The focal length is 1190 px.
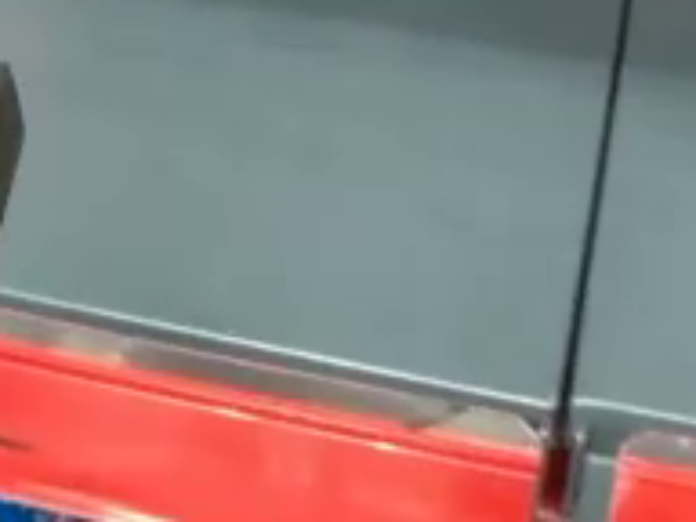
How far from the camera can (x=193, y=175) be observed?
300mm

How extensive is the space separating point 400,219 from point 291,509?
0.072 meters

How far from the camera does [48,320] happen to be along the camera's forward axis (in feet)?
0.883

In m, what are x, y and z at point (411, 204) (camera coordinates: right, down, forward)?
(0.016, -0.014, 0.291)

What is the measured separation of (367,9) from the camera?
1.133 ft

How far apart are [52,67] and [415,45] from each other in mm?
102

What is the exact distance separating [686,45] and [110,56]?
0.163 metres

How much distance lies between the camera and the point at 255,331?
266 millimetres

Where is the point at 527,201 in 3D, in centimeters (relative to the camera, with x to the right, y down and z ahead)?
(4.4, -1.5, 29.0)

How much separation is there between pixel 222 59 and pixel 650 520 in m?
0.170

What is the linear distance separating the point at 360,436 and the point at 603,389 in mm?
52

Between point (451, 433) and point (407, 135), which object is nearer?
point (451, 433)

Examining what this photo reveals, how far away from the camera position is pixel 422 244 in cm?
28.1

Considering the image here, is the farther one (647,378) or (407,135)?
(407,135)

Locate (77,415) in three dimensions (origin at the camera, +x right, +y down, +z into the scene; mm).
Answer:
(-60, 34, 271)

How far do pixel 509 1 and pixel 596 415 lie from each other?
5.70 inches

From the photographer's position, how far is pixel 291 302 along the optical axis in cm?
27.2

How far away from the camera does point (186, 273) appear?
27.8cm

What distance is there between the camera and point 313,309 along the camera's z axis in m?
0.270

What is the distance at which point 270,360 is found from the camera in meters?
0.261
